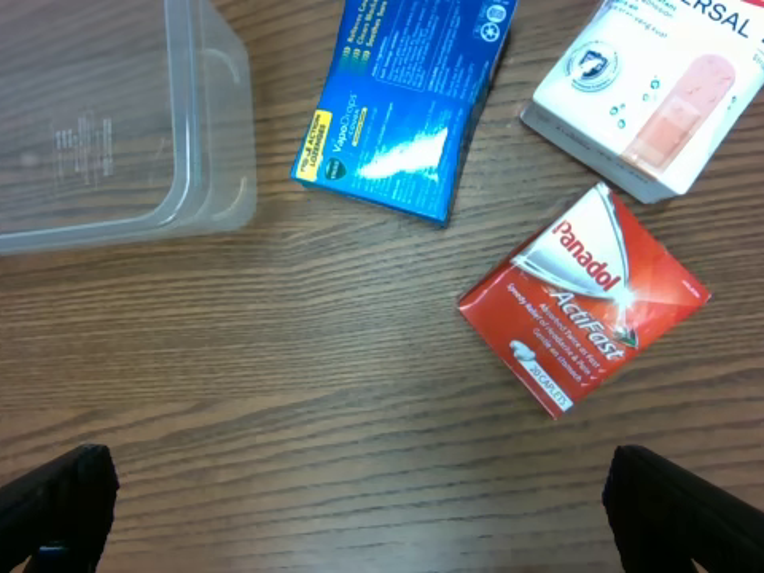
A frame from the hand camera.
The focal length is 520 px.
Input: Before grasping the red box at <589, 292>, should you move the gripper right?
Output: yes
Input: Distance of the blue box at <384, 145> from the gripper fingertips in m?
Output: Around 0.184 m to the blue box at <384, 145>.
Input: How far forward along the tool axis does the red box at <589, 292> sit relative to the gripper's fingertips in m?
Output: Around 0.140 m to go.
